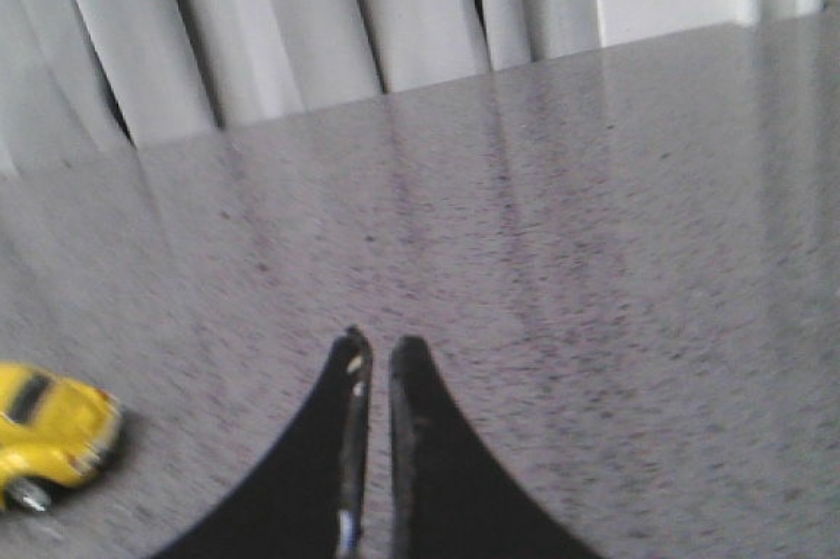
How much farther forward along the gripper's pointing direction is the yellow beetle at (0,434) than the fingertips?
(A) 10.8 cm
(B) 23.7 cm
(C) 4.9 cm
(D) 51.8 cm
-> A
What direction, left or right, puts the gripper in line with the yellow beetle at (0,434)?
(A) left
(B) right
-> A
